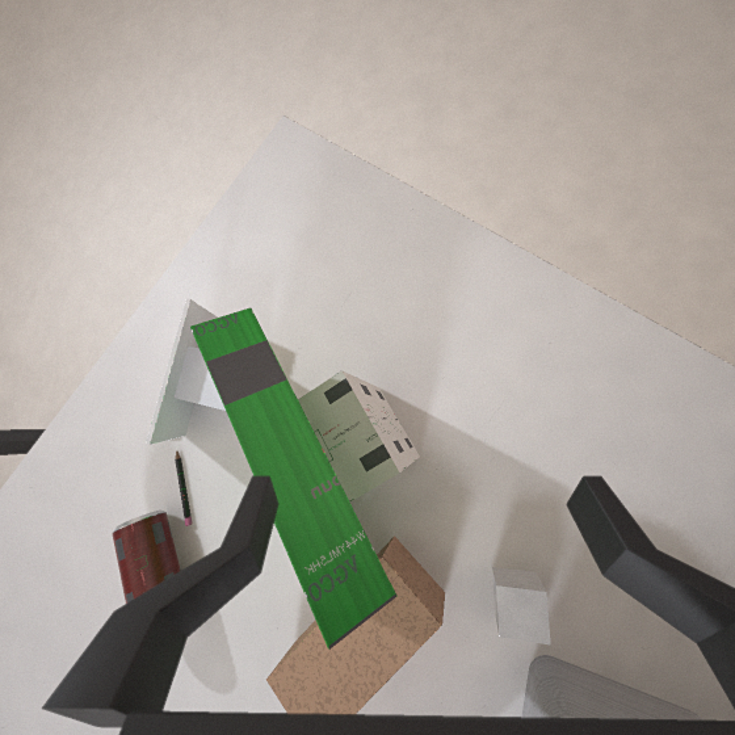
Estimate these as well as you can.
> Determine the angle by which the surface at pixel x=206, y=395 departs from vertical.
90 degrees
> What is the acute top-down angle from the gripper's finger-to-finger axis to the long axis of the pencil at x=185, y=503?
72 degrees
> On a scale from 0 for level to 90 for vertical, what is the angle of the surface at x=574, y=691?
90 degrees
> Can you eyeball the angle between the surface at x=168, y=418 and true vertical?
21 degrees
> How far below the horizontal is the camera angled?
72 degrees
